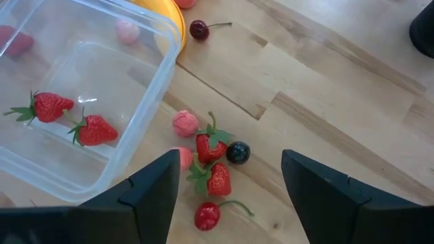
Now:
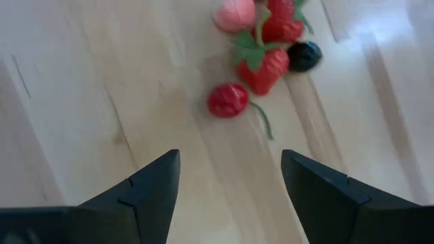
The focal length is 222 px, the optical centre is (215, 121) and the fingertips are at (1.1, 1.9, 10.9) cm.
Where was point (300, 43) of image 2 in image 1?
[230, 147]
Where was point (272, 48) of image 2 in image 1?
[213, 165]
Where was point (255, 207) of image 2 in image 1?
out of view
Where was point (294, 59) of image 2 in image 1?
[232, 159]
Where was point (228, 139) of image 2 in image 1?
[226, 233]
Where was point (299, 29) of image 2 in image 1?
[220, 148]
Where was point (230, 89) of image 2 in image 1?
[203, 210]
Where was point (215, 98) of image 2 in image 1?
[198, 219]
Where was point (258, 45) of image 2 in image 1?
[202, 172]
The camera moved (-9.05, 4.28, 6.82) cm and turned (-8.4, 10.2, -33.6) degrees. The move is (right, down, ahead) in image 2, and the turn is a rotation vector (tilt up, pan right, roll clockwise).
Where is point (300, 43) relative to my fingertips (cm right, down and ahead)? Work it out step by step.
In image 1: (230, 147)
Lens distortion: small
Without the rotation = (230, 147) rotated by (8.4, -10.2, 33.6) degrees = (185, 109)
Shift in x = 185 - 300 = -115 px
Pixels from centre = 185 - 215 = -30 px
Depth = (focal length * move right - pixels from centre * move ahead) / shift = (222 * (-9.05) - (-30) * 6.82) / (-115) = (-2009.1 - (-204.6)) / (-115) = -1804.5 / (-115) = 15.7 cm
Right of the camera = (x - centre x) * depth / focal length = (300 - 215) * 15.7 / 222 = 6.0 cm
Down from the camera = (y - centre y) * depth / focal length = (43 - 121) * 15.7 / 222 = -5.5 cm
From the fingertips = (right, down, depth) - fingertips = (6.0, -5.5, 15.7) - (1.1, 1.9, 10.9) = (4.9, -7.4, 4.8) cm
Between the fingers? no
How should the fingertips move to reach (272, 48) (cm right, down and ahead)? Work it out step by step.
In image 1: (213, 165)
Lens distortion: small
Without the rotation = (213, 165) rotated by (8.4, -10.2, 33.6) degrees = (160, 114)
Shift in x = 160 - 272 = -112 px
Pixels from centre = 160 - 215 = -55 px
Depth = (focal length * move right - pixels from centre * move ahead) / shift = (222 * (-9.05) - (-55) * 6.82) / (-112) = (-2009.1 - (-375.1)) / (-112) = -1634 / (-112) = 14.6 cm
Right of the camera = (x - centre x) * depth / focal length = (272 - 215) * 14.6 / 222 = 3.7 cm
Down from the camera = (y - centre y) * depth / focal length = (48 - 121) * 14.6 / 222 = -4.8 cm
From the fingertips = (right, down, depth) - fingertips = (3.7, -4.8, 14.6) - (1.1, 1.9, 10.9) = (2.6, -6.7, 3.7) cm
Between the fingers? no
